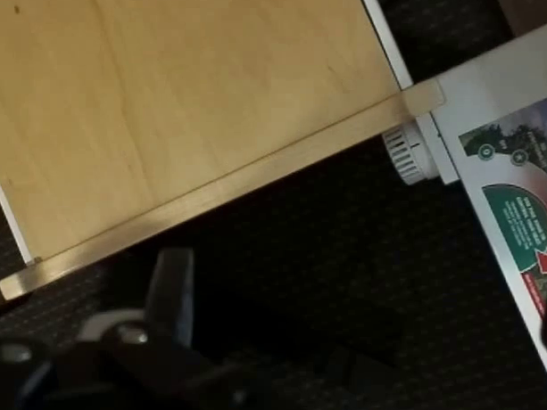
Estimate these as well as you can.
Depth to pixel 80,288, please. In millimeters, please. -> around 1371 millimeters
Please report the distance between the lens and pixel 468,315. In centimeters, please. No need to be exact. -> around 113 centimeters
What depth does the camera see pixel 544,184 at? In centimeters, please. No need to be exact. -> around 51 centimeters
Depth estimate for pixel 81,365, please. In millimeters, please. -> around 112 millimeters
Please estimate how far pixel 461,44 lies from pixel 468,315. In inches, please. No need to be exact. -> around 18 inches
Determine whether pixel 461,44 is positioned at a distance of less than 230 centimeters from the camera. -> yes
